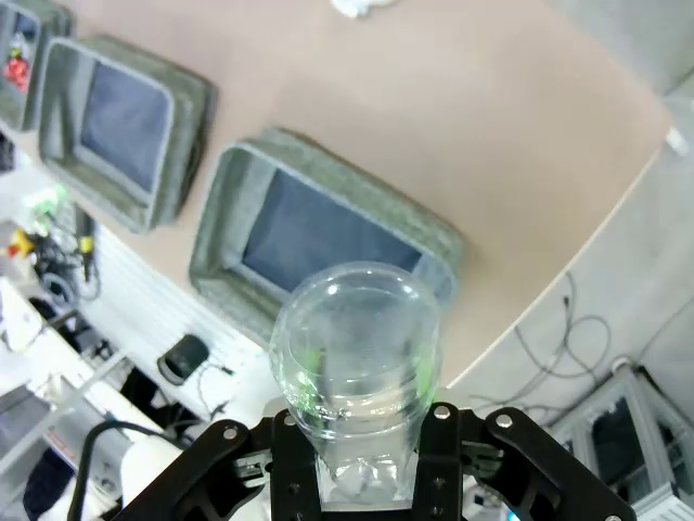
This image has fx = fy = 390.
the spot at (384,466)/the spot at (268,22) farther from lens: The spot at (268,22)
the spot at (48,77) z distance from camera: 43.7 cm
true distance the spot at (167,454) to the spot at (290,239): 37.7 cm
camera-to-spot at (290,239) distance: 47.9 cm
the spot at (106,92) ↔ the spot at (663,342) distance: 175.3 cm
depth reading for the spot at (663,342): 112.1 cm
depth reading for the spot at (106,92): 50.0 cm
